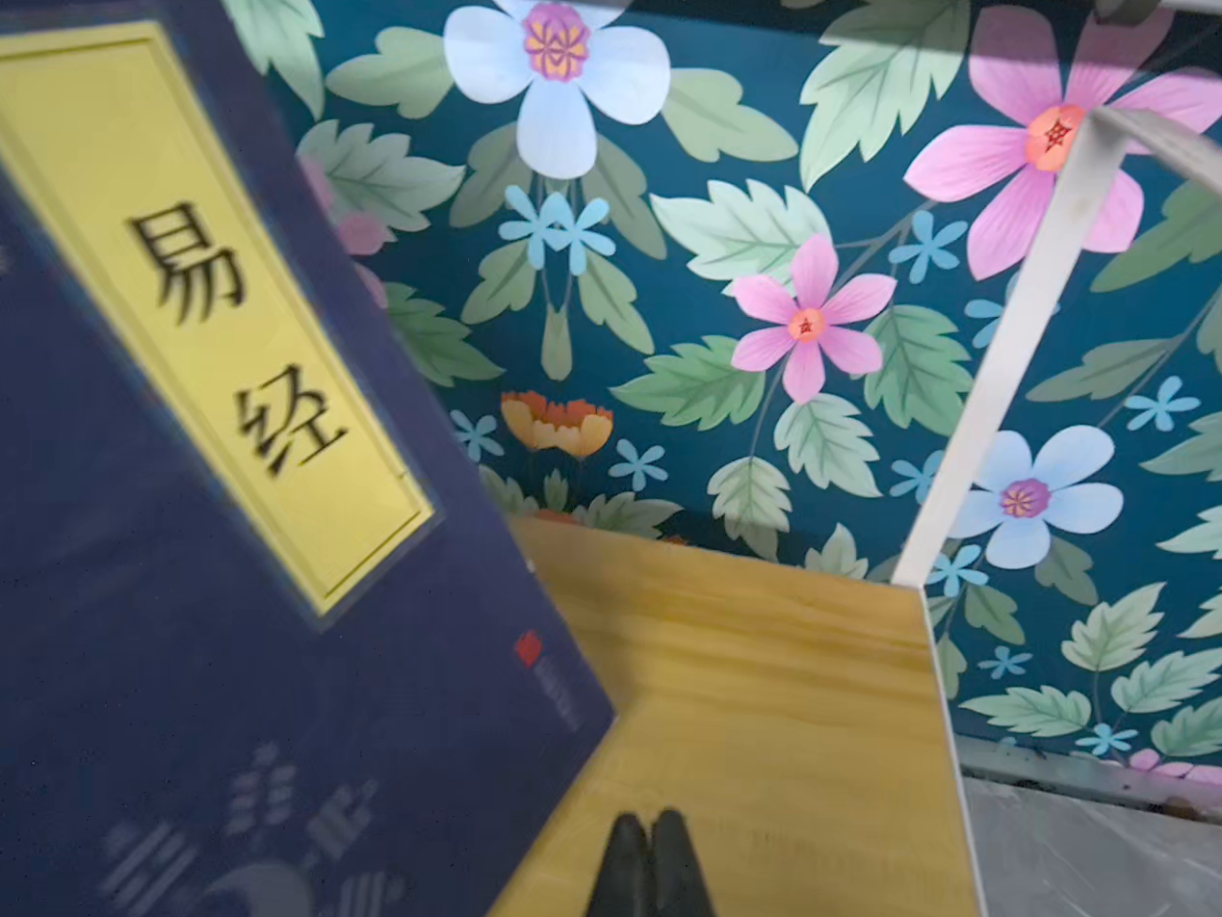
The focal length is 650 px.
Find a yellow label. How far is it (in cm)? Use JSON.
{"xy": [85, 111], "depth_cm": 9.5}
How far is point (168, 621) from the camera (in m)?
0.105
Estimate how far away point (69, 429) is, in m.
0.095
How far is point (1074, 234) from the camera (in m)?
0.163
